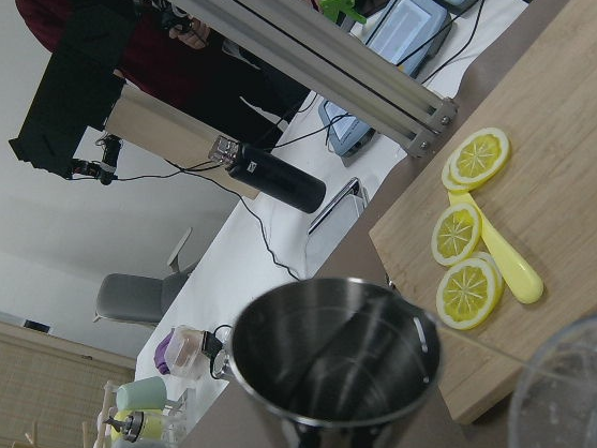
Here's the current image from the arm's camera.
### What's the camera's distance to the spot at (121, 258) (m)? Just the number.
2.78

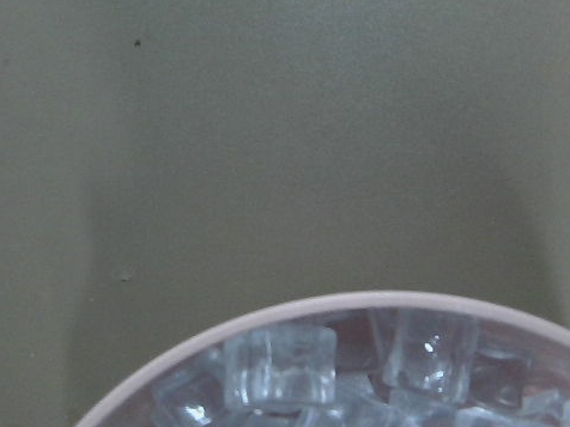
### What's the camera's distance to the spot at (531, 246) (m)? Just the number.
0.22

